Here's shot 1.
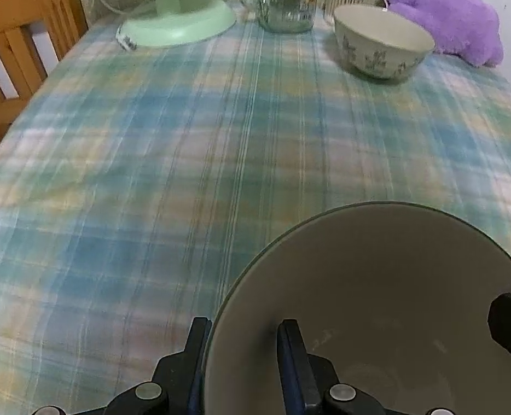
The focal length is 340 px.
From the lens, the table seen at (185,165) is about 11 inches away.
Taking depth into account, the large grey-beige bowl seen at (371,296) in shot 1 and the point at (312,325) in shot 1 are 1 inch apart.
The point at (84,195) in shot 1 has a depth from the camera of 10 inches.
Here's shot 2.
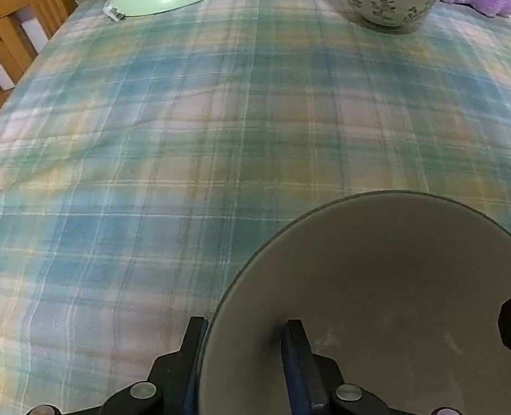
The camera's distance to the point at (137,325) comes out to 7 inches.
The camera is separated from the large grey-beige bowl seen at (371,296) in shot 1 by 5 inches.
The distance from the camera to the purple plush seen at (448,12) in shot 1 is 16 inches.
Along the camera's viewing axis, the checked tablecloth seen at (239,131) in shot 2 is 10 inches out.
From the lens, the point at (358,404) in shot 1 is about 3 inches away.
